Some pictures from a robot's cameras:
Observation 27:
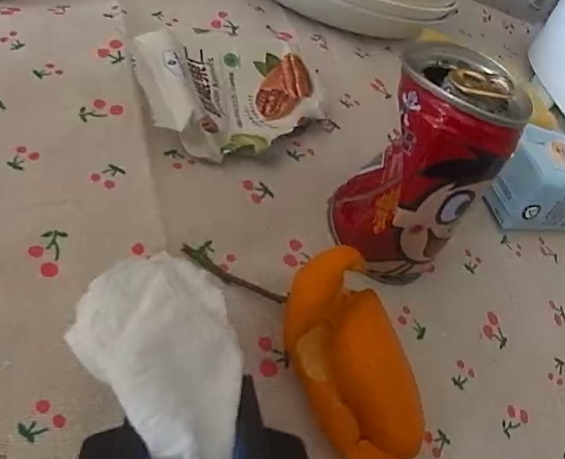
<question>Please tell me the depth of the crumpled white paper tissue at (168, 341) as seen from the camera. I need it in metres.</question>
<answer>0.104 m.</answer>
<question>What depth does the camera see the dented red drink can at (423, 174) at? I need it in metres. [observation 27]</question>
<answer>0.157 m.</answer>
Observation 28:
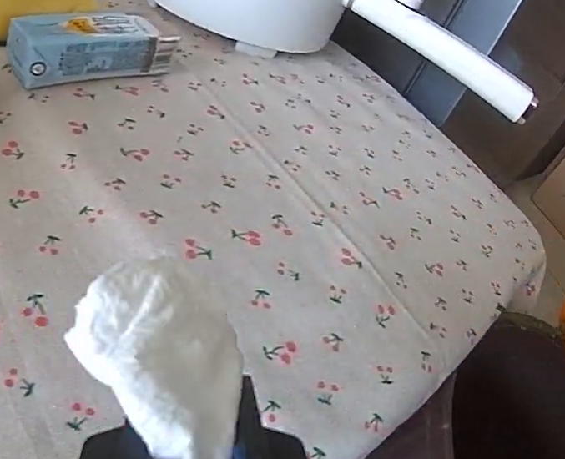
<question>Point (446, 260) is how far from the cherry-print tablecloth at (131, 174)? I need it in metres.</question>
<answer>0.226 m.</answer>
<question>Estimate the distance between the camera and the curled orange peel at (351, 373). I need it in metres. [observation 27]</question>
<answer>0.150 m.</answer>
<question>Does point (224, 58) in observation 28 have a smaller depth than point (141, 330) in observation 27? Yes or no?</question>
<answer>No.</answer>
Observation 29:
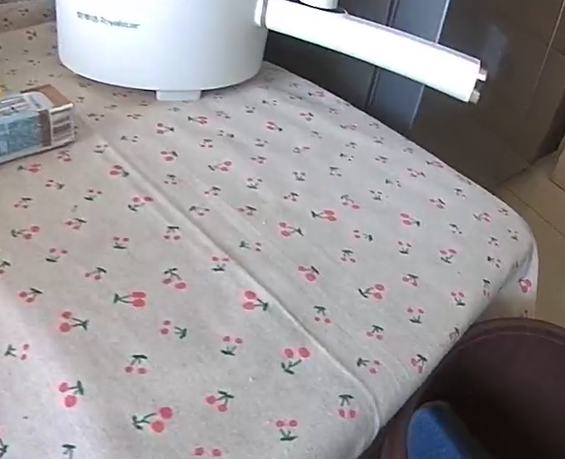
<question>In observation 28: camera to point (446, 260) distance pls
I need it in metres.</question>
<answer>0.360 m.</answer>
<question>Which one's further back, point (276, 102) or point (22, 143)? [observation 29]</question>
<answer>Point (276, 102).</answer>
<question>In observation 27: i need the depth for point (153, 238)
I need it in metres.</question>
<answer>0.168 m.</answer>
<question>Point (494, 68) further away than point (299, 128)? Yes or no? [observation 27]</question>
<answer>No.</answer>
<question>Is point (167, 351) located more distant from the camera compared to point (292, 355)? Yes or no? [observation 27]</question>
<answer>No.</answer>
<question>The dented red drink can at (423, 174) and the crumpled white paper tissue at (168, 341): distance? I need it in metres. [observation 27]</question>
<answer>0.096 m.</answer>
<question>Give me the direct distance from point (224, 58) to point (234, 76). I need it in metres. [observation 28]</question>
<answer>0.027 m.</answer>
